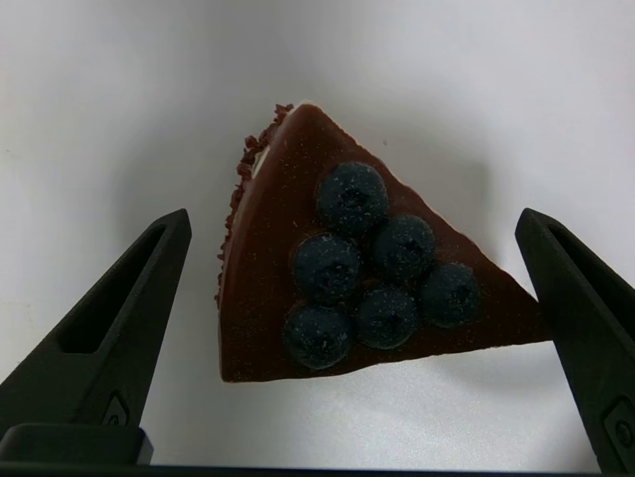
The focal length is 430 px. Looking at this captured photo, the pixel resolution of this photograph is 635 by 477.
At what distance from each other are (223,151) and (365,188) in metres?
0.068

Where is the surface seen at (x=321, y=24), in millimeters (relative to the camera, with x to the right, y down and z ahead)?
(1, -71, 145)

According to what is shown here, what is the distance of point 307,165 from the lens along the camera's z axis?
0.330ft

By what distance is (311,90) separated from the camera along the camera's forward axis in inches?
5.76

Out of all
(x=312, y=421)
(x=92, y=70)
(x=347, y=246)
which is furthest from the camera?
(x=312, y=421)

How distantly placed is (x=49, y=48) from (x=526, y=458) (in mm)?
228

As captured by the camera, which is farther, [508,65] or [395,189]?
[508,65]

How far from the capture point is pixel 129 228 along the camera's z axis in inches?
5.74

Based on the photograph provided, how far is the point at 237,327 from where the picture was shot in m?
0.101

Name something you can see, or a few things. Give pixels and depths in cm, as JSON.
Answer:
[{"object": "cake slice", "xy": [344, 265], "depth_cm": 9.5}]

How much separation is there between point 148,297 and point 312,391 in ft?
0.277

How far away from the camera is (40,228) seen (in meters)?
0.142

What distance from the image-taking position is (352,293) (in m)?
0.100

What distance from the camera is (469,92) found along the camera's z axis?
0.499 ft

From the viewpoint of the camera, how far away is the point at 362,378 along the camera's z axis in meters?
0.160

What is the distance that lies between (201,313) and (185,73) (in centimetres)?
8.1

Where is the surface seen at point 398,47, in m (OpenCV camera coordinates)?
(0.028, -0.065, 0.148)

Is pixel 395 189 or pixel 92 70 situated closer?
pixel 395 189
